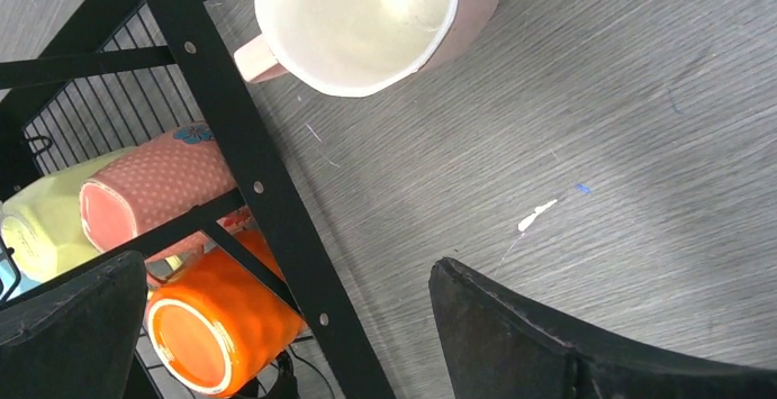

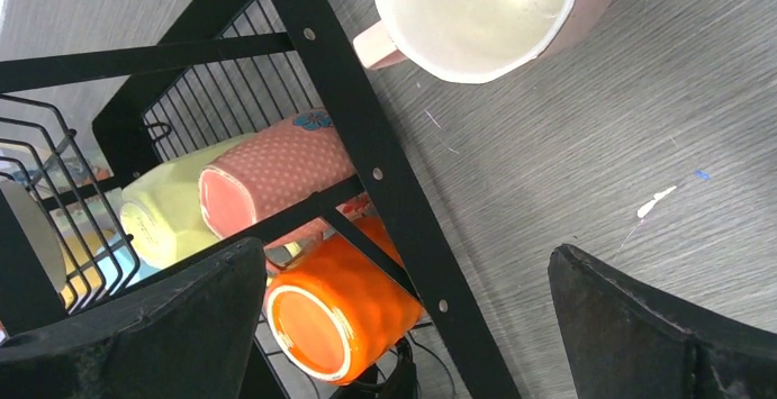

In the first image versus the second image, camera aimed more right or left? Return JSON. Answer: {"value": "right"}
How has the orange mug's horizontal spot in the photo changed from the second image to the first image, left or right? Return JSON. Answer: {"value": "left"}
